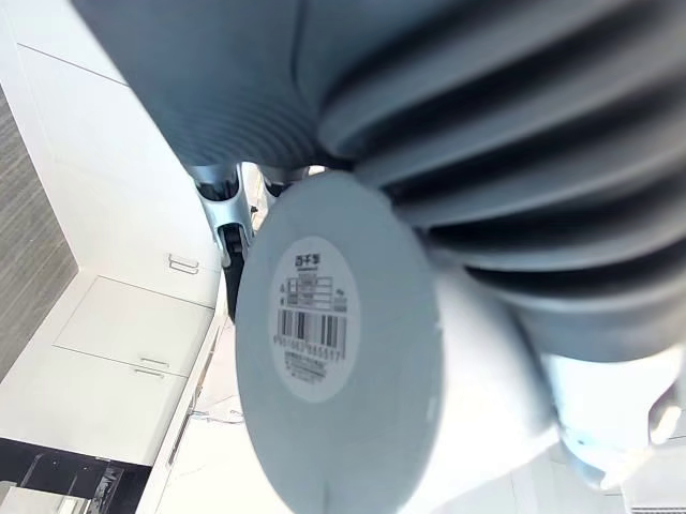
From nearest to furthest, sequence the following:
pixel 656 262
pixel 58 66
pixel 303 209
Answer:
pixel 656 262 → pixel 303 209 → pixel 58 66

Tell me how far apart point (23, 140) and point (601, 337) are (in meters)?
1.817

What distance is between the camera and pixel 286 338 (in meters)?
0.090

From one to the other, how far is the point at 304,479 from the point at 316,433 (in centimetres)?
1.4

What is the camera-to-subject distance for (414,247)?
61 millimetres

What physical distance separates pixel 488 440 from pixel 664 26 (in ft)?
0.229

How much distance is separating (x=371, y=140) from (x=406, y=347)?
1.60 inches

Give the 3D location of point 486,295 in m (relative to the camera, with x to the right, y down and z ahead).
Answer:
(0.026, 0.005, 0.064)

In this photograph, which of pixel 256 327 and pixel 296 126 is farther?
pixel 256 327

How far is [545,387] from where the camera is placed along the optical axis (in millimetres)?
73

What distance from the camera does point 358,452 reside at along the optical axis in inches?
2.80

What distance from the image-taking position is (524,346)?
6.8cm

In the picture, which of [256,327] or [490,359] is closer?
[490,359]

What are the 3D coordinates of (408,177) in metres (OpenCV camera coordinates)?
(0.010, -0.017, 0.062)

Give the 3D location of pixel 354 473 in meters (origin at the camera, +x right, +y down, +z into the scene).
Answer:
(0.000, 0.045, 0.071)

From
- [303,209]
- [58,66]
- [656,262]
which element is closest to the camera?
[656,262]

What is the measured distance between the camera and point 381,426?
0.067 m

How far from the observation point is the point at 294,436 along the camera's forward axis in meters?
0.087

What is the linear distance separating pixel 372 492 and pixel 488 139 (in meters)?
0.071

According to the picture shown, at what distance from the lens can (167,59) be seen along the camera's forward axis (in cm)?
6.1

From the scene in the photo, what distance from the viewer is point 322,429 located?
0.080 m

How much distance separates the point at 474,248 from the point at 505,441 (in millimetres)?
41

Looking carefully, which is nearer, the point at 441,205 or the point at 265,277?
the point at 441,205
